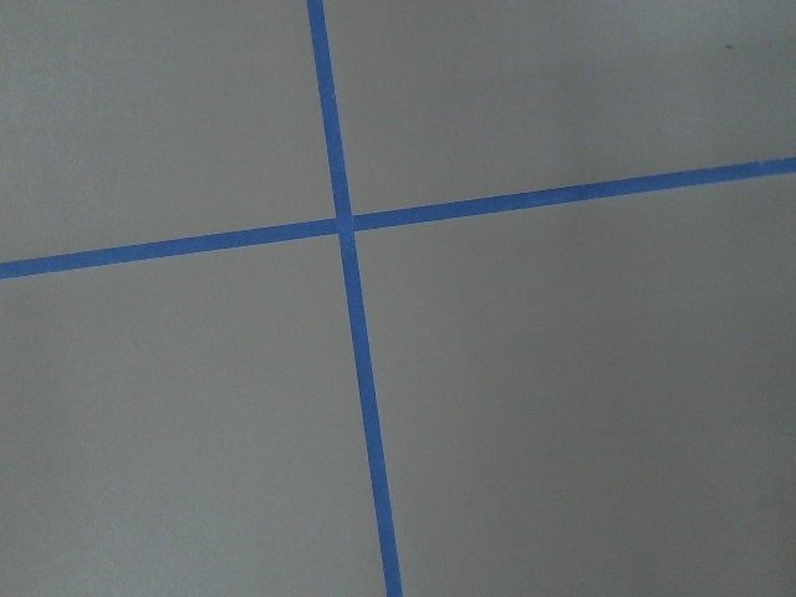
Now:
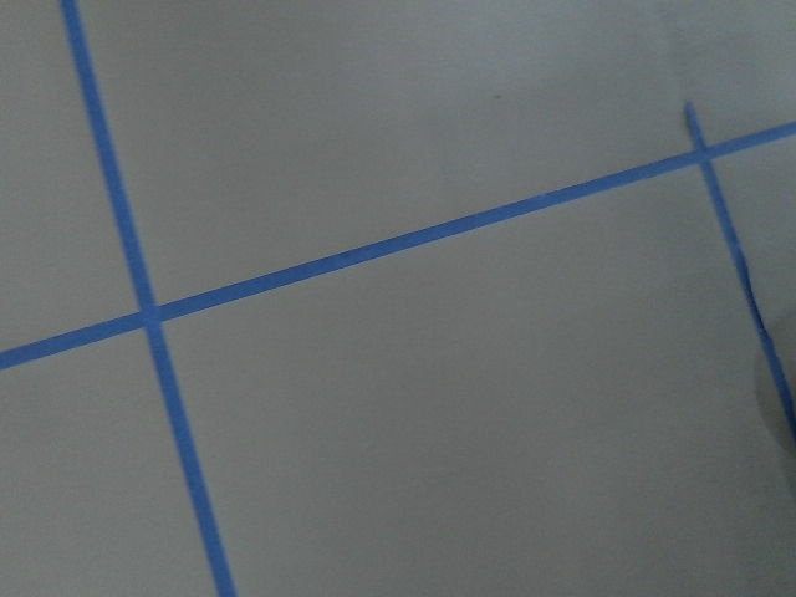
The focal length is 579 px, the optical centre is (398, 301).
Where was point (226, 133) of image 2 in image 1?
[442, 53]
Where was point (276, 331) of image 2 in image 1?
[459, 259]
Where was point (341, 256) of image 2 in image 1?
[535, 195]
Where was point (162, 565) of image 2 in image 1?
[322, 455]
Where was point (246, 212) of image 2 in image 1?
[449, 135]
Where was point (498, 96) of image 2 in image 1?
[732, 46]
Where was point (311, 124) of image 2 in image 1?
[527, 54]
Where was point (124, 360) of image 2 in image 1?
[316, 261]
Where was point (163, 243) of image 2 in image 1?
[366, 155]
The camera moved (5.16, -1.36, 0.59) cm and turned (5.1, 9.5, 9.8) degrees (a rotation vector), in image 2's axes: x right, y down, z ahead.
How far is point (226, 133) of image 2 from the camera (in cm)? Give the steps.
Same point in image 1: (442, 53)
Lens distortion: small
Without the rotation = (442, 53) rotated by (-5.1, -9.5, -9.8) degrees = (309, 115)
Shift in x = 309 - 226 = 83 px
Pixels from centre = 309 - 398 = -89 px
Depth = (focal length · move right - pixels from centre · move ahead) / shift = (579 · 5.16 - (-89) · 0.59) / 83 = (2987.64 - (-52.51)) / 83 = 3040.15 / 83 = 36.6 cm
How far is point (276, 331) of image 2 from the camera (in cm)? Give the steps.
Same point in image 1: (459, 259)
Lens distortion: small
Without the rotation = (459, 259) rotated by (-5.1, -9.5, -9.8) degrees = (360, 309)
Shift in x = 360 - 276 = 84 px
Pixels from centre = 360 - 398 = -38 px
Depth = (focal length · move right - pixels from centre · move ahead) / shift = (579 · 5.16 - (-38) · 0.59) / 84 = (2987.64 - (-22.42)) / 84 = 3010.06 / 84 = 35.8 cm
